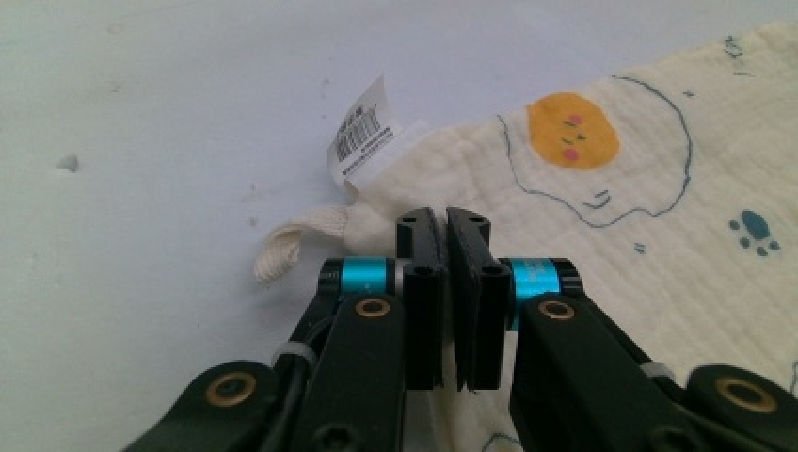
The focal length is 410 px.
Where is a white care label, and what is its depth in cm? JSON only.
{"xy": [369, 130], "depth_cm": 10.9}
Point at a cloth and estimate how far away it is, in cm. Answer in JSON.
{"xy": [629, 177], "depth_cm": 14.3}
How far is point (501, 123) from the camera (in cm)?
15.0
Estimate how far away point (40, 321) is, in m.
0.100
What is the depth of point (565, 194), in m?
0.136
